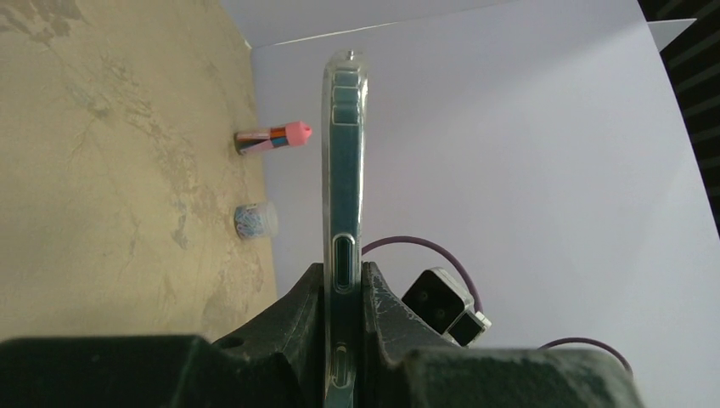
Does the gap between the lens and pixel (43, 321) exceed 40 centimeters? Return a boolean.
False
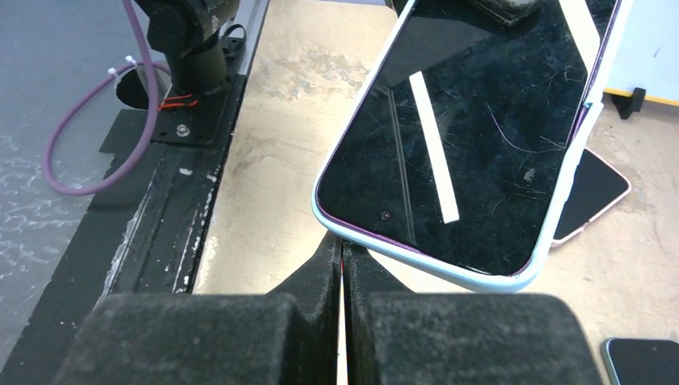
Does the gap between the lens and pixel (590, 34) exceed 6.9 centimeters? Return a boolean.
True
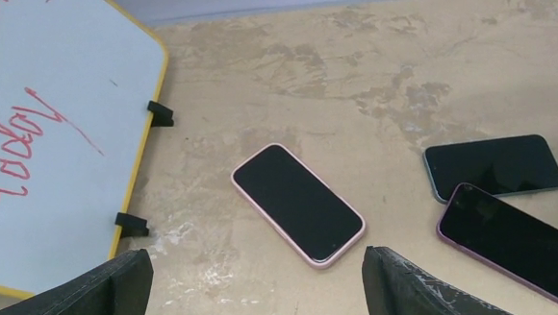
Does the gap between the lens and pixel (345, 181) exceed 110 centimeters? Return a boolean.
False
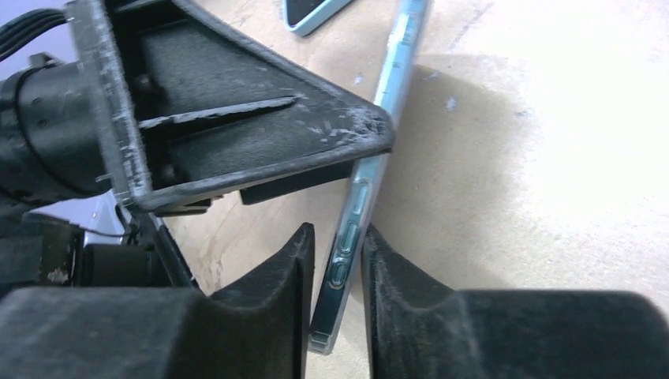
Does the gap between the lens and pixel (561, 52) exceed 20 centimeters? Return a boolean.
False
